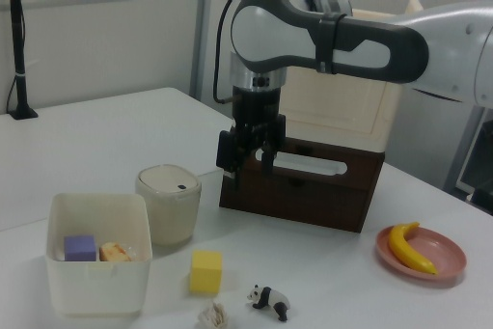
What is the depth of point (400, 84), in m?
0.656
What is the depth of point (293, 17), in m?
0.693
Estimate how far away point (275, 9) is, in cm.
70.7
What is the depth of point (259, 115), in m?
0.902
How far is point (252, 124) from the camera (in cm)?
92.5
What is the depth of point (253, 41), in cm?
72.8
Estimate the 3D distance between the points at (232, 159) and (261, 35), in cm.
24.0
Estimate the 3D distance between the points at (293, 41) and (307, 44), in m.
0.018
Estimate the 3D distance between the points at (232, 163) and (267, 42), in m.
0.241
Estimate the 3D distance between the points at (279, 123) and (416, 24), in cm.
36.9
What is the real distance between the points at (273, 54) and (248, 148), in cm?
22.5
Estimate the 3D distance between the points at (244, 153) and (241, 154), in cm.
0.5
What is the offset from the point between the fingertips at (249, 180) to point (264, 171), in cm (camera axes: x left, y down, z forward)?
-3.0, -1.9, 2.6
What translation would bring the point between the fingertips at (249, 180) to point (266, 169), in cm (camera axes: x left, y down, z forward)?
-3.2, -2.2, 2.1
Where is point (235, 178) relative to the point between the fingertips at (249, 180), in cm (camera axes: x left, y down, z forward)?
2.7, 0.0, -4.9
